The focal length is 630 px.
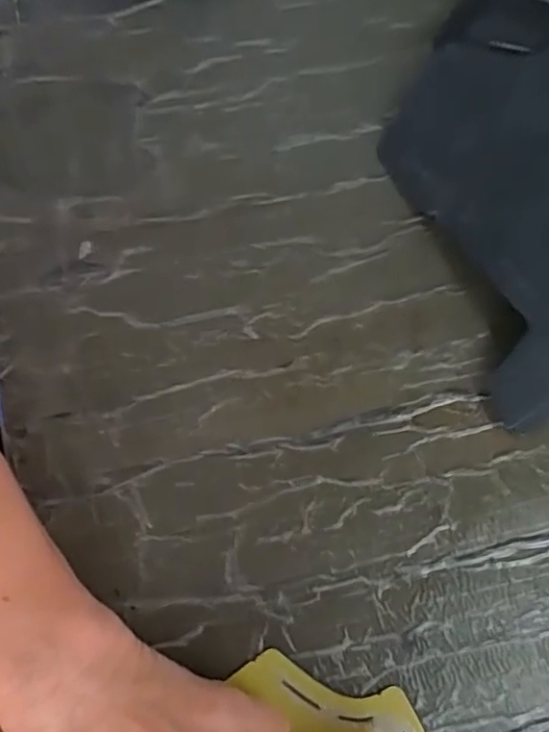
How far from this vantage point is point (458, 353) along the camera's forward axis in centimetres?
32.8

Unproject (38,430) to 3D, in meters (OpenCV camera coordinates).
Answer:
(-0.114, 0.035, 0.318)

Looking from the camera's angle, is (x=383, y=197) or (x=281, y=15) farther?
(x=281, y=15)

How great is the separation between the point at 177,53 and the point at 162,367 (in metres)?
0.183

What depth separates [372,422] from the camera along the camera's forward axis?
0.318 metres

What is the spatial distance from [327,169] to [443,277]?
3.49 inches

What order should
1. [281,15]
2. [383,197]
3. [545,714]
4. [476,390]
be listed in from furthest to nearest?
[281,15], [383,197], [476,390], [545,714]

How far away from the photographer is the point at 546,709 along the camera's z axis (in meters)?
0.262

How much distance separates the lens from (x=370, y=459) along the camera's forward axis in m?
0.310

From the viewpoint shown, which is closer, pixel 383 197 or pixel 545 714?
pixel 545 714

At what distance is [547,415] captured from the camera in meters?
0.301

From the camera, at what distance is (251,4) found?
404mm

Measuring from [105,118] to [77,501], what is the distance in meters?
0.211

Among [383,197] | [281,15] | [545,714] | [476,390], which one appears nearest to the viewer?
[545,714]

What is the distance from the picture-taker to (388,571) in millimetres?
289

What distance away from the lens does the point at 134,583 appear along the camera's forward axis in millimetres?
291

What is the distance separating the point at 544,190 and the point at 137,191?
0.686 ft

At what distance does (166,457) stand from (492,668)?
0.187m

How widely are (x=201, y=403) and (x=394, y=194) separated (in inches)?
6.12

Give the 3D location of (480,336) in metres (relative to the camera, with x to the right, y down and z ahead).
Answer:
(0.109, -0.013, 0.330)

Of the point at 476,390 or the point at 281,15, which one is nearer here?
the point at 476,390

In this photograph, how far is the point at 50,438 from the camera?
1.041 ft

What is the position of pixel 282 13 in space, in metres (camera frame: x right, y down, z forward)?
(0.007, -0.193, 0.400)
